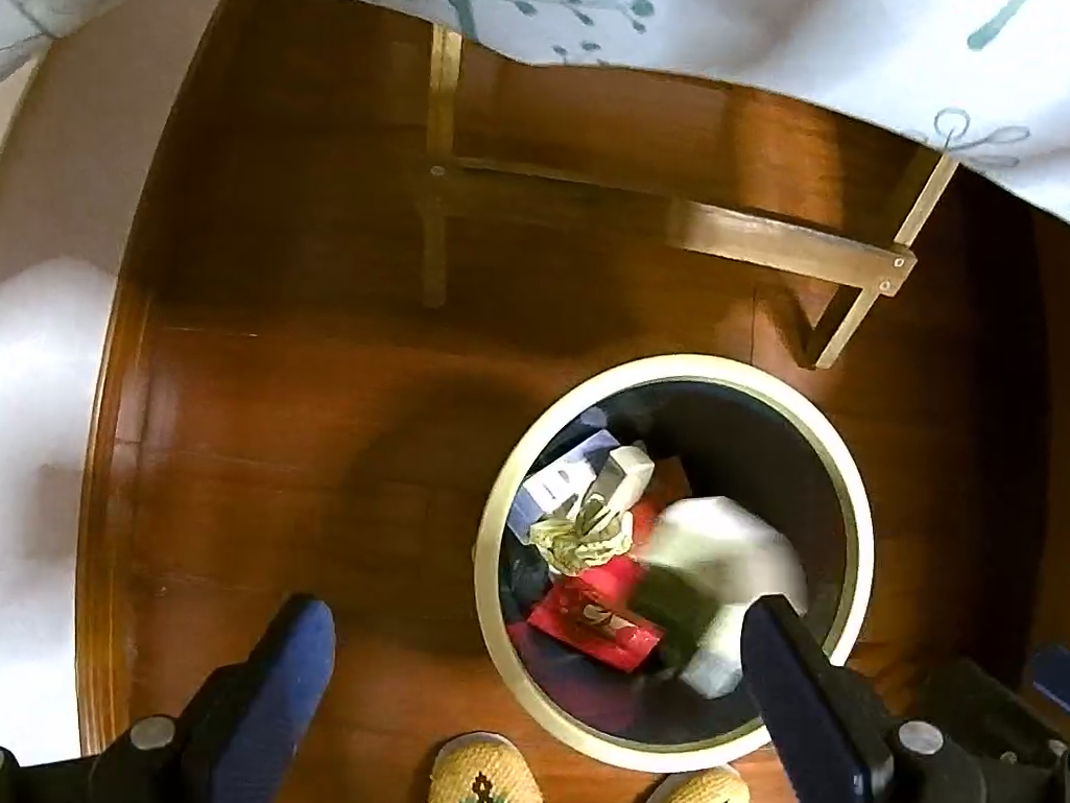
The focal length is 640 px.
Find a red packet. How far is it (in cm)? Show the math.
Location: (575, 615)
Edges: (546, 593), (643, 660)
Size in the image = √((643 − 546)² + (660 − 593)²) = 118 px
Actual size ≈ 9.1 cm
Distance = focal length × actual size / size in the image = 640 × 9.1 / 118 = 49.4 cm
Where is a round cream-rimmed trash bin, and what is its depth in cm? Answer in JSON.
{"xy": [750, 441], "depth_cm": 41.3}
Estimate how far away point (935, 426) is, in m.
0.619
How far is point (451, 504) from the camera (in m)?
0.570
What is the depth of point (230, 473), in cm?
55.3
